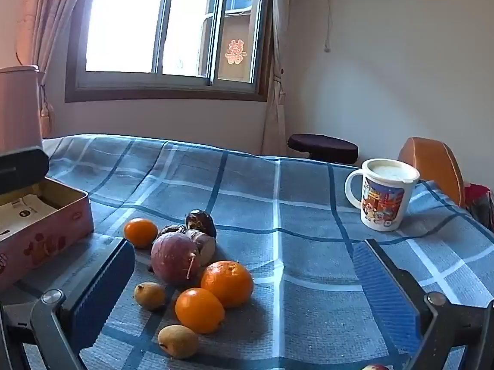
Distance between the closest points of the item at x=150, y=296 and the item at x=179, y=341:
36 mm
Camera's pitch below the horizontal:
21 deg
